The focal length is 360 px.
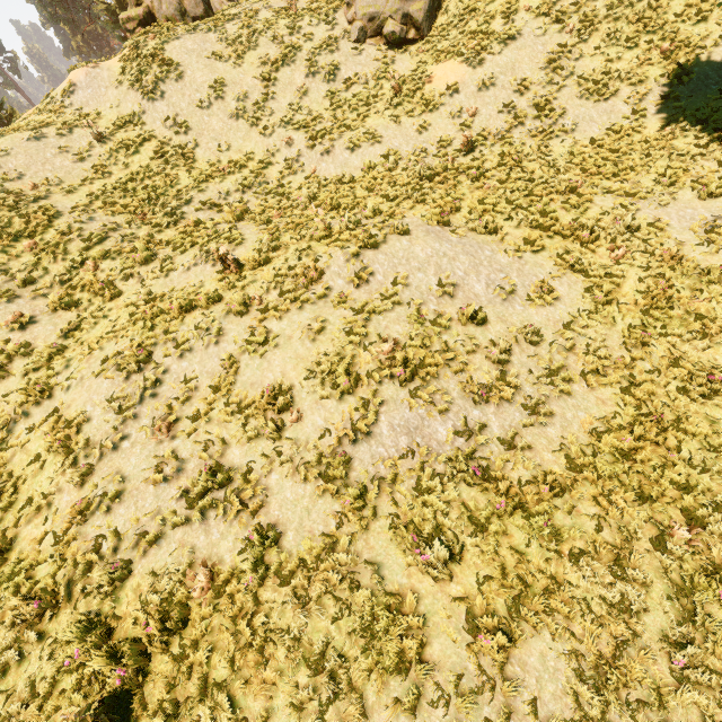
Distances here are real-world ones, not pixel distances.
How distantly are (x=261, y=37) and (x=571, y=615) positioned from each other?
2234 cm

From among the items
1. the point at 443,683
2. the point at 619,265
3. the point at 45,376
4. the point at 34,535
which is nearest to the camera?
the point at 443,683

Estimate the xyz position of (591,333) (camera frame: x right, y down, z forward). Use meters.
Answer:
(5.38, -0.64, 8.42)

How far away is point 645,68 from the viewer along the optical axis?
42.8 ft

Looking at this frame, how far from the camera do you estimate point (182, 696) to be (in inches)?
185

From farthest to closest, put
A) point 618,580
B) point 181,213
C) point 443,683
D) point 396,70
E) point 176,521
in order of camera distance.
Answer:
point 396,70 → point 181,213 → point 176,521 → point 618,580 → point 443,683

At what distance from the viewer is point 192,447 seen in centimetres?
713

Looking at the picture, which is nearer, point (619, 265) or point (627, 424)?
point (627, 424)

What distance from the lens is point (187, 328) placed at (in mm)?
8695

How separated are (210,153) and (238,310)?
32.2 ft

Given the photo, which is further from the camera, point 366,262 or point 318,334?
point 366,262

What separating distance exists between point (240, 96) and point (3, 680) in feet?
60.7

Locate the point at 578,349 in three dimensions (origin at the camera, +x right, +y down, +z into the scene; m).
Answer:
(4.93, -0.27, 8.20)

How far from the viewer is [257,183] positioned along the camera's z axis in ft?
45.4

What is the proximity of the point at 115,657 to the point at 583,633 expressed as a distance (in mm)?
6411

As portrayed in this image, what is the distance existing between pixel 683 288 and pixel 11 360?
1656cm

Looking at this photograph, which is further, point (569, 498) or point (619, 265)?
point (619, 265)

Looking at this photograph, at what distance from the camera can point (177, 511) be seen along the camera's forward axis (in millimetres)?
6301

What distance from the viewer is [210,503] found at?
6215mm

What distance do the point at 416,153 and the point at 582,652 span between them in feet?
46.3

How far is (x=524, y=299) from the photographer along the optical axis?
8.98 metres

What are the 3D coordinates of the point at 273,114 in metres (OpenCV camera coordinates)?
(-3.62, -10.20, 14.94)

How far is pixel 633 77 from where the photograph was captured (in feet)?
42.8
